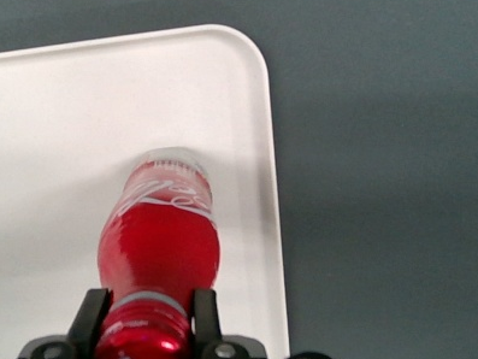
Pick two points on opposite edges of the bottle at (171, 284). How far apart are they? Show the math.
Actual size: about 3.8 cm
Edges: (101, 282), (210, 286)
Apparent size = sqrt((210 - 101)^2 + (286 - 282)^2) = 109 px
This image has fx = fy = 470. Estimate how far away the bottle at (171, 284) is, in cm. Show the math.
Distance from the camera = focal length * actual size / apparent size = 470 * 3.8 / 109 = 16.4 cm
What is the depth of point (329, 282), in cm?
33.2
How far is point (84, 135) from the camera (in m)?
0.301
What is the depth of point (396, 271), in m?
0.330
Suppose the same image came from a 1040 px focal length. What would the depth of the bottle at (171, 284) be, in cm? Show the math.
Distance from the camera = focal length * actual size / apparent size = 1040 * 3.8 / 109 = 36.3 cm
